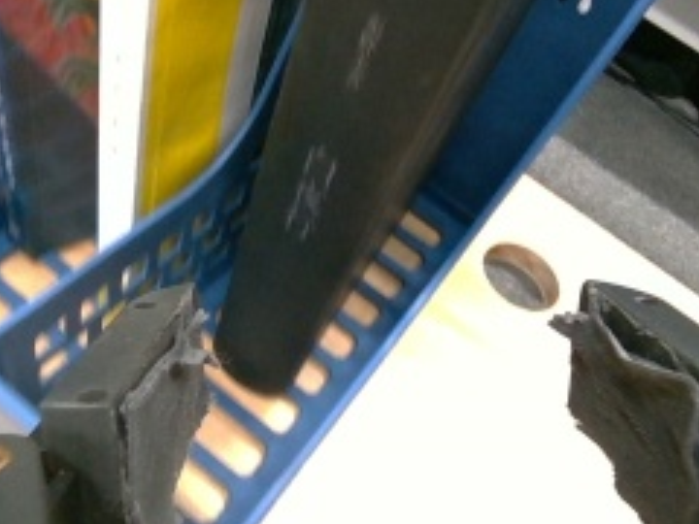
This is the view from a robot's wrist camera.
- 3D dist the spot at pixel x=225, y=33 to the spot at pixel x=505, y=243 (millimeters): 241
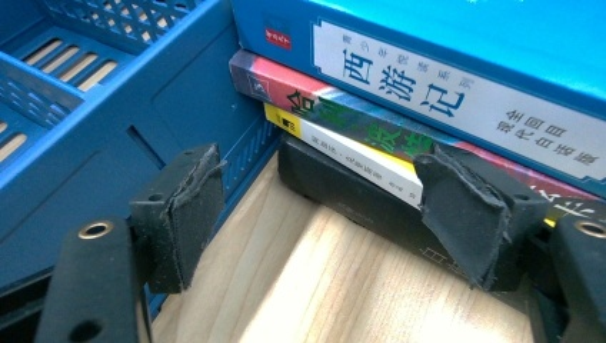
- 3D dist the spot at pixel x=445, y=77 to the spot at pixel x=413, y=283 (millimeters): 96
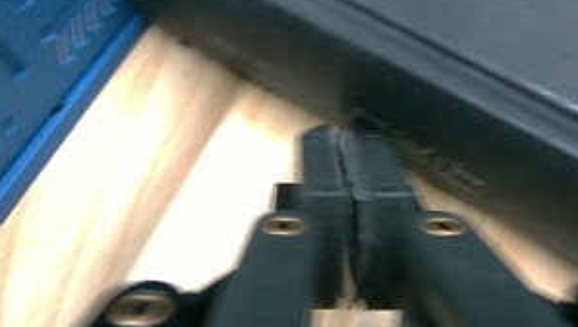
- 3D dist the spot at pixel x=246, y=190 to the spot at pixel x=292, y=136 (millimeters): 20
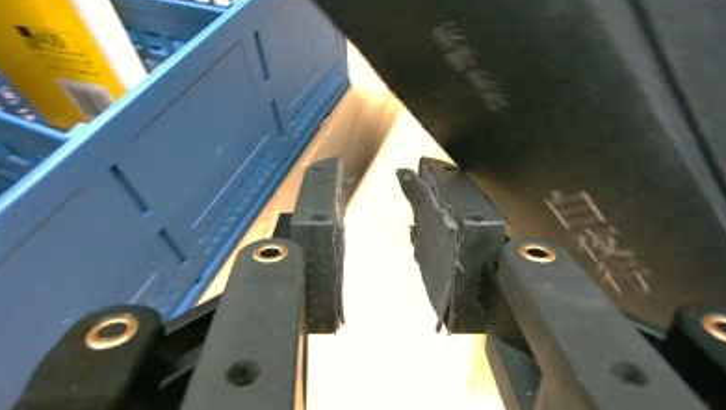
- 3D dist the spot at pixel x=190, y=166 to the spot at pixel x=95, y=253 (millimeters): 46
